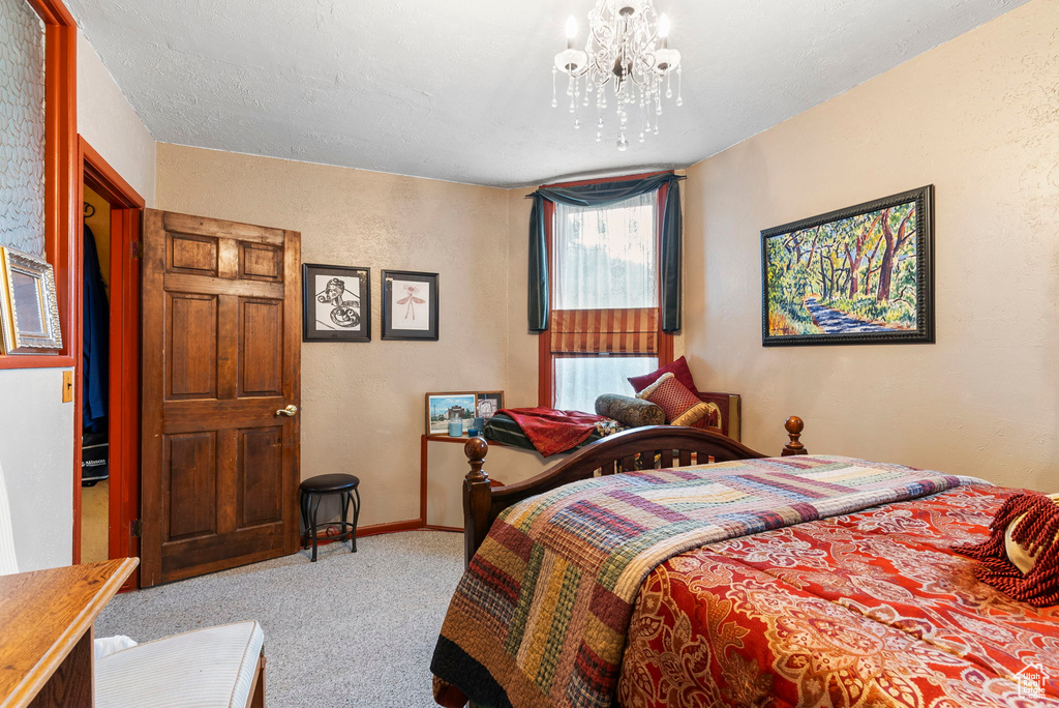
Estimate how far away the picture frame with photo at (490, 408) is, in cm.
412.5
